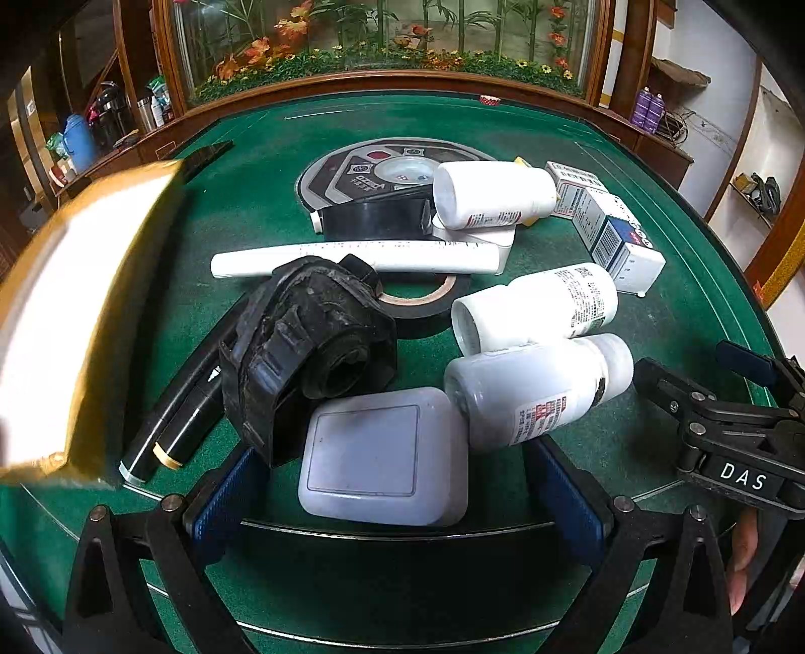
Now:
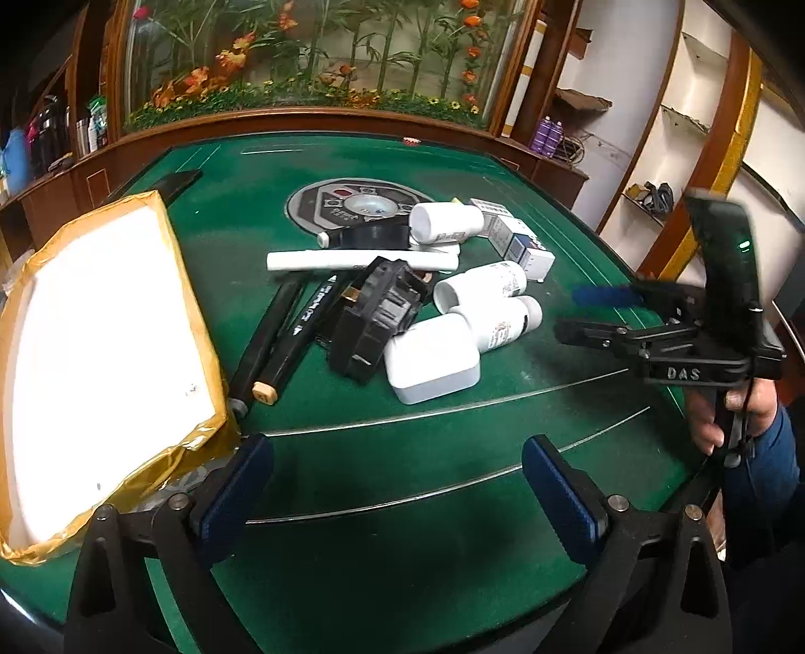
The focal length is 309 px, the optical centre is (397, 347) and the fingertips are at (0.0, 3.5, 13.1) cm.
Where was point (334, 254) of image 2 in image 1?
[301, 249]
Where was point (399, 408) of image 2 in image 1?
[314, 519]
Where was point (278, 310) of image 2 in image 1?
[222, 332]
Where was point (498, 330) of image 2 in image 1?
[539, 408]
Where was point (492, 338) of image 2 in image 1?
[522, 423]
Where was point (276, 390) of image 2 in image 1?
[174, 457]
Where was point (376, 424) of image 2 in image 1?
[280, 532]
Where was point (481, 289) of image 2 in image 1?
[531, 316]
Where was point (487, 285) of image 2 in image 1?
[542, 310]
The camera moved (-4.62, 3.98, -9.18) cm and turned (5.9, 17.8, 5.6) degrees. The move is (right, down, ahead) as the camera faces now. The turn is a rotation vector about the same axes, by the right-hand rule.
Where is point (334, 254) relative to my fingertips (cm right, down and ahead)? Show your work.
In image 1: (301, 249)
Lens distortion: small
With the camera's turn undone = (301, 249) rotated by (-5.9, -17.8, -5.6) degrees = (175, 286)
Parallax in x = 175 - 334 = -159 px
Pixels from centre = 175 - 397 = -222 px
Depth = (focal length * move right - pixels from centre * move ahead) / parallax = (309 * (-4.62) - (-222) * (-9.18)) / (-159) = (-1427.58 - 2037.96) / (-159) = -3465.54 / (-159) = 21.8 cm
Right of the camera ~ -4.6 cm
Down from the camera ~ -6.8 cm
Offset = (right, down, depth) - fingertips = (-4.6, -6.8, 21.8) - (0.0, 3.5, 13.1) = (-4.6, -10.3, 8.7) cm
If I closed now, would that point be between the fingertips? no
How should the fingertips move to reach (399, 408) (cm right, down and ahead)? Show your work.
In image 1: (314, 519)
Lens distortion: too large to triangulate
Depth by eye ~ 17.3 cm
Right of the camera = (x - centre x) * depth / focal length = (399 - 397) * 17.3 / 309 = 0.1 cm
Down from the camera = (y - centre y) * depth / focal length = (408 - 347) * 17.3 / 309 = 3.4 cm
Offset = (right, down, depth) - fingertips = (0.1, 3.4, 17.3) - (0.0, 3.5, 13.1) = (0.1, -0.1, 4.2) cm
If I closed now, would that point be between the fingertips? no
